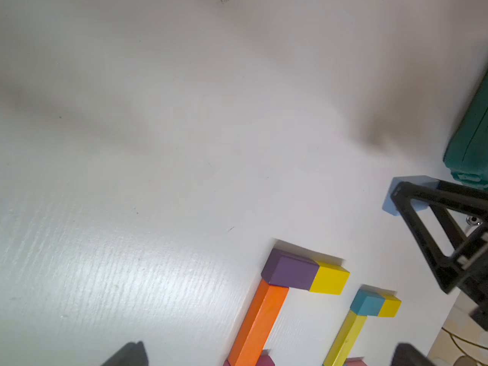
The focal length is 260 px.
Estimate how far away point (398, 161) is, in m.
0.311
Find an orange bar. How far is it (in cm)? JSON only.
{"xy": [263, 310], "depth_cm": 24.8}
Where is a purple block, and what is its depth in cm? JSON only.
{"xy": [289, 271], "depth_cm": 24.7}
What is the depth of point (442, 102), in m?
0.323
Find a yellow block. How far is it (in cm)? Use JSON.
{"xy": [352, 324], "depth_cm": 35.9}
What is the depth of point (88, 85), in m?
0.135
